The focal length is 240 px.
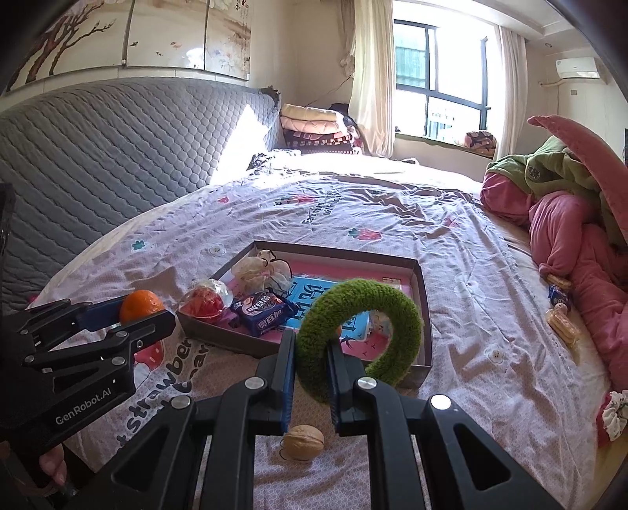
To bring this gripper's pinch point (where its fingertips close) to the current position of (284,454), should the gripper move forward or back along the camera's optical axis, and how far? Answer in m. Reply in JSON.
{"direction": "forward", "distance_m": 0.038}

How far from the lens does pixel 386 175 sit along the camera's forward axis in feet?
3.435

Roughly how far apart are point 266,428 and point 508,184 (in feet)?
3.414

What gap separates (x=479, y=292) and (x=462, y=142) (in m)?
2.820

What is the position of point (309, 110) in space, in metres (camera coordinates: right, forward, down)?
(-0.015, 1.617, -1.328)

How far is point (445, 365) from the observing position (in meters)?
0.231

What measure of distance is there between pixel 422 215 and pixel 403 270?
12.89 inches

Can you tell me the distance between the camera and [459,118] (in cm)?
240.4

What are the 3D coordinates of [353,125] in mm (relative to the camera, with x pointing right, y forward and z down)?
(411, 2005, -1459)

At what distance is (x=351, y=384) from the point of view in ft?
0.245

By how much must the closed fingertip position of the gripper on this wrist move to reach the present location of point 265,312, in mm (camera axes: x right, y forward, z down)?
(-55, 149, 8)

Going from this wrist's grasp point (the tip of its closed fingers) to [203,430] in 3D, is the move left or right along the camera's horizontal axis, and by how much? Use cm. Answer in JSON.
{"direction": "left", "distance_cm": 3.5}

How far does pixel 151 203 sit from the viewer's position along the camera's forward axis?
0.716 meters

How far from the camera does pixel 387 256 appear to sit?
0.390 m

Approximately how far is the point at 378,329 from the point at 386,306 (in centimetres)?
15.6

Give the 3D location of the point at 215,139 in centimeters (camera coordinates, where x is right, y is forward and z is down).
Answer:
(-48.3, 100.5, -68.0)

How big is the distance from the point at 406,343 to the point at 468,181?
59.05 inches

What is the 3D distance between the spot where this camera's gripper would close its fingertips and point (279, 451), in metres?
0.130

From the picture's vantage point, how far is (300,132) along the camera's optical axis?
1728 mm

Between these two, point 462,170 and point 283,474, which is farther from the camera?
point 462,170

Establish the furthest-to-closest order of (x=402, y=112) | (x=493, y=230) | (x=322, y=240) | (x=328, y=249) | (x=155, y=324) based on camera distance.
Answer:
(x=402, y=112) → (x=493, y=230) → (x=322, y=240) → (x=328, y=249) → (x=155, y=324)

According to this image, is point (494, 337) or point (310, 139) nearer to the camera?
point (494, 337)

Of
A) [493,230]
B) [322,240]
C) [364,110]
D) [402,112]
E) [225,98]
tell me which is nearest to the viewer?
[322,240]

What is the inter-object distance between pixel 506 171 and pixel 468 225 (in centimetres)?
44.6

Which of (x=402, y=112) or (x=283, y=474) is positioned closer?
(x=283, y=474)

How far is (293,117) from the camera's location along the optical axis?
65.16 inches

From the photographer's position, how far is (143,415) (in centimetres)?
17.6
